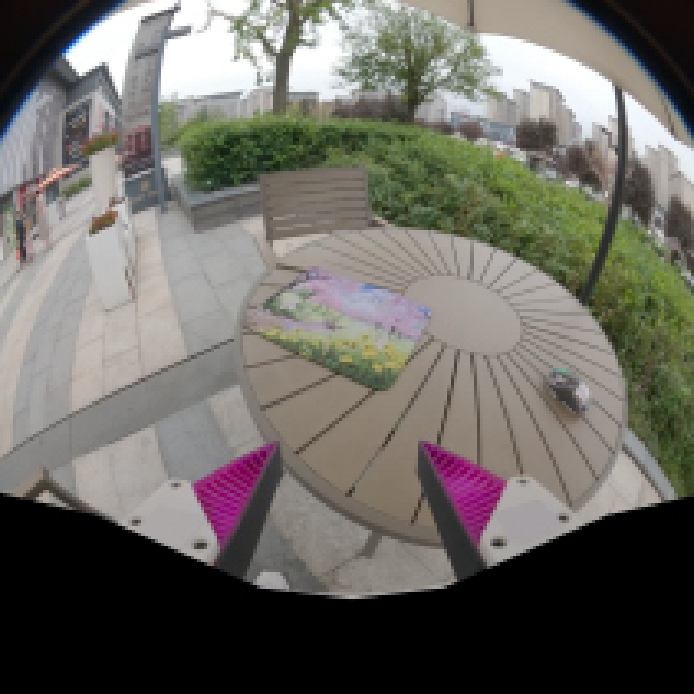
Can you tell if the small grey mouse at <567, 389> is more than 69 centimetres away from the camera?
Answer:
Nope.
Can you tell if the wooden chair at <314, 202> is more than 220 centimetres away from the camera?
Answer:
Nope.
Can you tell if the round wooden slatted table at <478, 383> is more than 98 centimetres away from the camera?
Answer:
Nope.
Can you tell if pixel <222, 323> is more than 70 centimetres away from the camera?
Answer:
Yep.
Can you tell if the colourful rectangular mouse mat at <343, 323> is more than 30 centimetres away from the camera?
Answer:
Yep.
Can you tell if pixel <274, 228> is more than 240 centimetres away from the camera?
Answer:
Nope.
